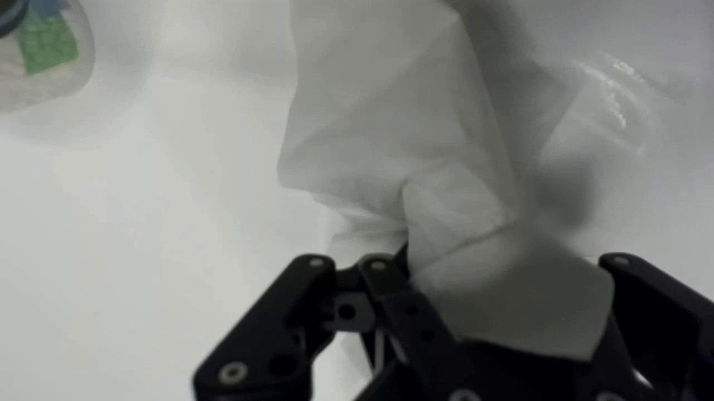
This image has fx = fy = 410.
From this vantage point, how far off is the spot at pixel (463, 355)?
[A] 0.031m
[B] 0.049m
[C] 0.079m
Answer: [C]
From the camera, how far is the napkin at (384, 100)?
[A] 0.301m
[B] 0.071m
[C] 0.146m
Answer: [C]
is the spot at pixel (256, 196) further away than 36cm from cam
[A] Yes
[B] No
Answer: [B]
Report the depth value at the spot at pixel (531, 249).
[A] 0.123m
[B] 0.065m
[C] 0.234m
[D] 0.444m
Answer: [A]
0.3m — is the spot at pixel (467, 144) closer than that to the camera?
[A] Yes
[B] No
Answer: [A]
